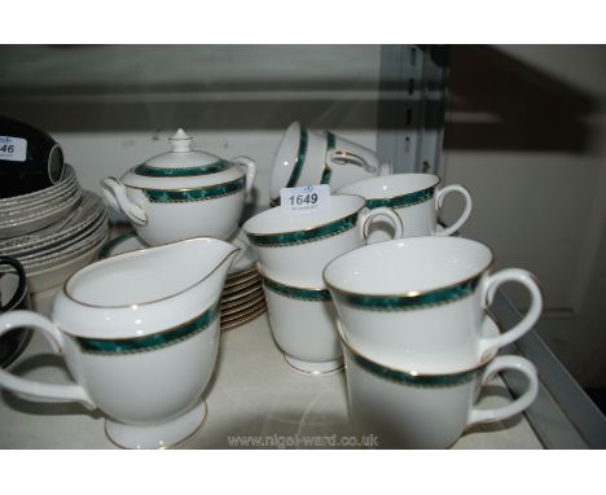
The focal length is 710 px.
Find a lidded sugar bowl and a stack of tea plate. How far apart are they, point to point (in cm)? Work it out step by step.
Lidded sugar bowl: at (183, 193), depth ≈ 56.8 cm
Stack of tea plate: at (236, 281), depth ≈ 57.2 cm
Offset across the image ≈ 8.2 cm
Depth offset = 57.2 - 56.8 = 0.4 cm
Straight-line distance = sqrt(offset across the image^2 + depth offset^2) = sqrt(8.2^2 + 0.4^2) = 8.2 cm
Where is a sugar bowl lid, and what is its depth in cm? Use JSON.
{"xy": [180, 166], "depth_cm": 58.3}
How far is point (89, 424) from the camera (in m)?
0.500
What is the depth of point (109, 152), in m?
0.771
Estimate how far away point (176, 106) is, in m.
0.747
